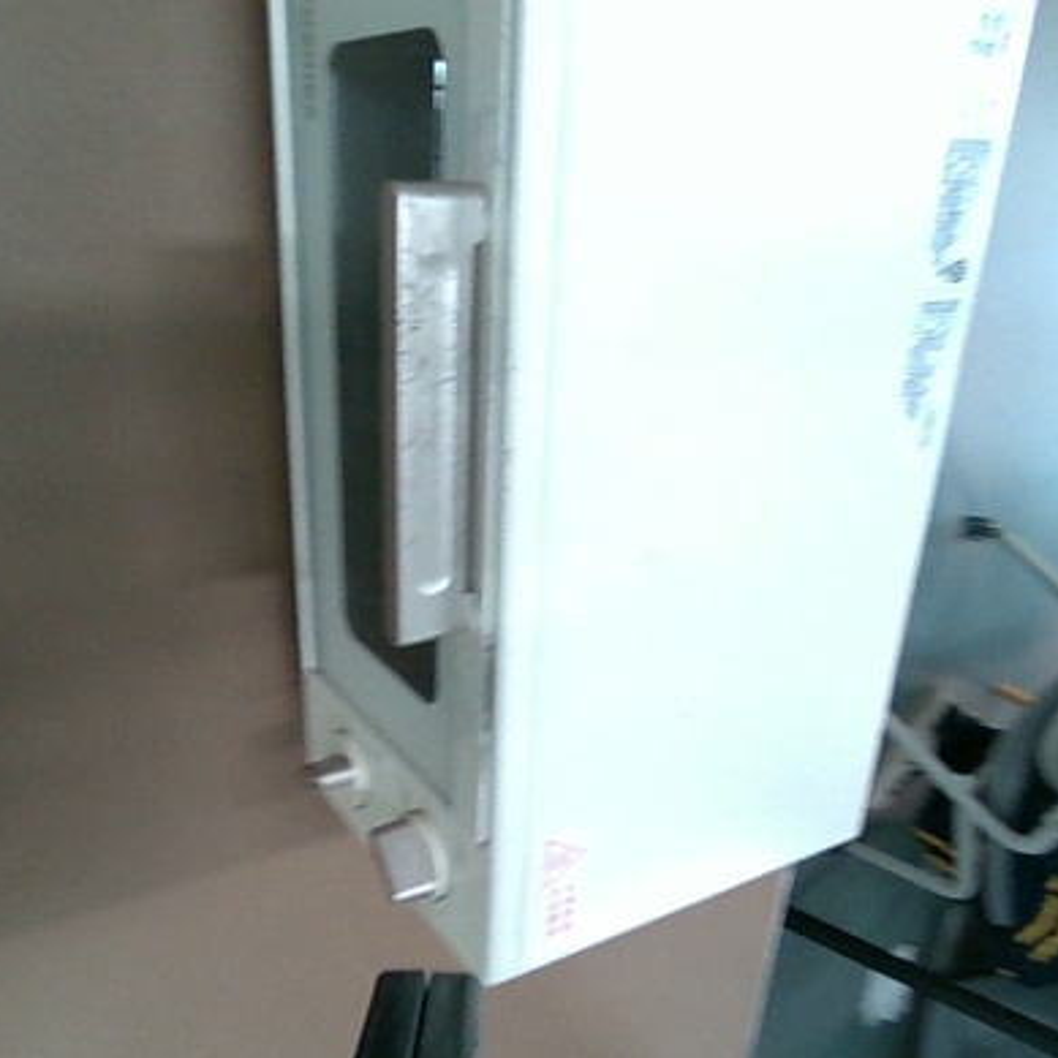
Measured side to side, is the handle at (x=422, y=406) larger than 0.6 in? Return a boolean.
True
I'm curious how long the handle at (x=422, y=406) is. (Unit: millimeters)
135 mm.
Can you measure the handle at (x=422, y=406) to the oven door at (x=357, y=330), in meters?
0.104 m.
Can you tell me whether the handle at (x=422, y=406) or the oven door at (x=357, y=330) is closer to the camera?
The handle.
